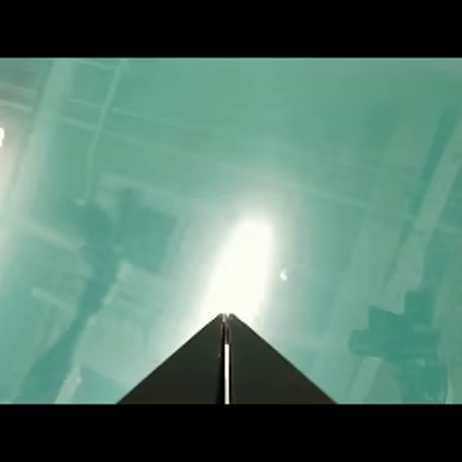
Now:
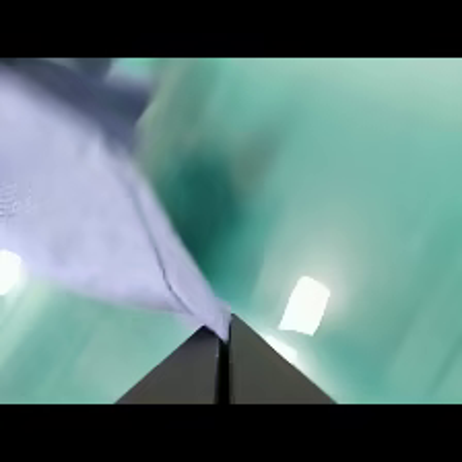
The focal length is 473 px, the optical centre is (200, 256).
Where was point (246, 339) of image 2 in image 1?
on the gripper
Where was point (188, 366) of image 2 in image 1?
on the gripper
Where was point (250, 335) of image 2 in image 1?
on the gripper
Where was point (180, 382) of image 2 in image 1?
on the gripper
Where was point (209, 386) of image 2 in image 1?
on the gripper
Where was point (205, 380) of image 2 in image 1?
on the gripper
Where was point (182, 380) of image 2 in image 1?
on the gripper
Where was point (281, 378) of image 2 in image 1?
on the gripper
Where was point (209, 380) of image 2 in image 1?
on the gripper
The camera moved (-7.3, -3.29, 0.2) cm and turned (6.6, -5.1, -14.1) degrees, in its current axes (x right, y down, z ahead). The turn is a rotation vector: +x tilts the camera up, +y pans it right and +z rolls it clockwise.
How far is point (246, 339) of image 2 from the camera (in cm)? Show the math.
In image 1: it moves with the camera, so can't triangulate
Estimated depth: about 14.4 cm
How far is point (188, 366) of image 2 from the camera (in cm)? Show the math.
In image 1: it moves with the camera, so can't triangulate
Estimated depth: about 12.4 cm
